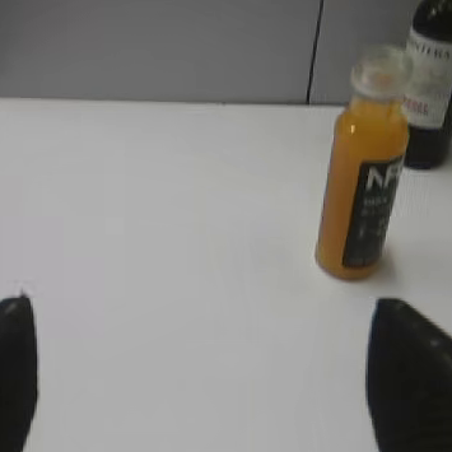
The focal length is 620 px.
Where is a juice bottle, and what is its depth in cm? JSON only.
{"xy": [371, 133], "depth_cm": 45.0}
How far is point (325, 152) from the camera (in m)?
0.679
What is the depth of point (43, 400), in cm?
44.2
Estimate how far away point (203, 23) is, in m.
0.717
